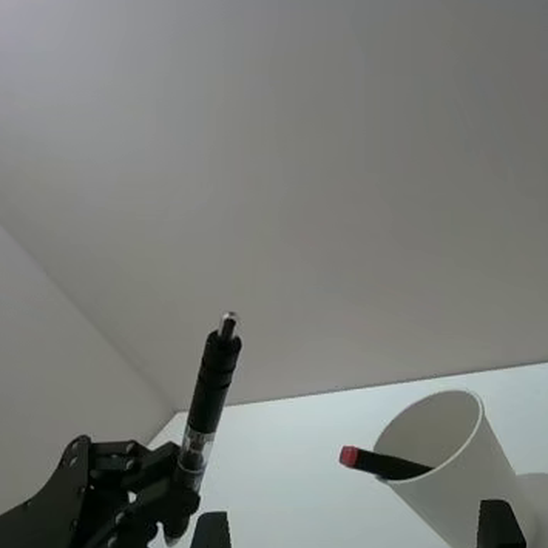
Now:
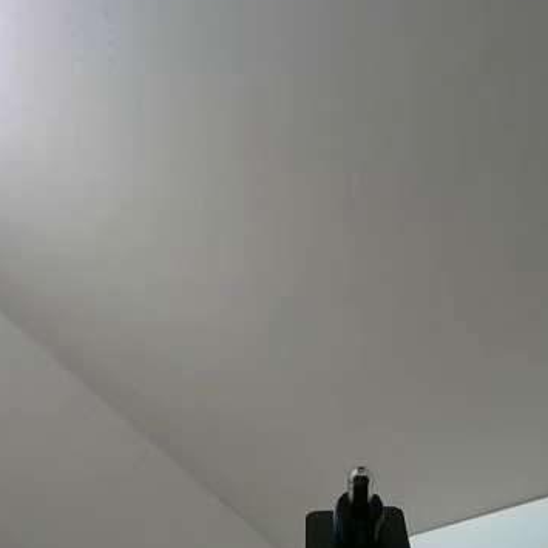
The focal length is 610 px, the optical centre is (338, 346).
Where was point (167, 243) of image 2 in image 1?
[77, 67]
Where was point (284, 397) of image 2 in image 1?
[179, 251]
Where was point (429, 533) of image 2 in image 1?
[295, 398]
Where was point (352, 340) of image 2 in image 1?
[252, 207]
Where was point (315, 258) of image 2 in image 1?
[229, 119]
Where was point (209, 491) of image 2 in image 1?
[92, 330]
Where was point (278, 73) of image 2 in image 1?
out of view
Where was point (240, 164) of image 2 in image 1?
[165, 1]
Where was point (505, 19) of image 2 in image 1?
out of view
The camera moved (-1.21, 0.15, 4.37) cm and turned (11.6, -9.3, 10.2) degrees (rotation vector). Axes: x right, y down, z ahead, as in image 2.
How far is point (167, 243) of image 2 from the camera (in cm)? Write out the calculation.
Match in image 1: (77, 67)
Lens distortion: small
Corrected for the turn = (77, 67) rotated by (-11.6, 9.3, -10.2) degrees = (170, 252)
Disparity in y = 252 - 243 = 9 px, too small to triangulate
Depth by eye: about 67.2 cm
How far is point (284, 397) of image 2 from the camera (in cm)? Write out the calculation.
Match in image 1: (179, 251)
Lens distortion: small
Corrected for the turn = (179, 251) rotated by (-11.6, 9.3, -10.2) degrees = (279, 396)
Disparity in x = 279 - 284 = -5 px, too small to triangulate
Depth by eye: about 75.9 cm
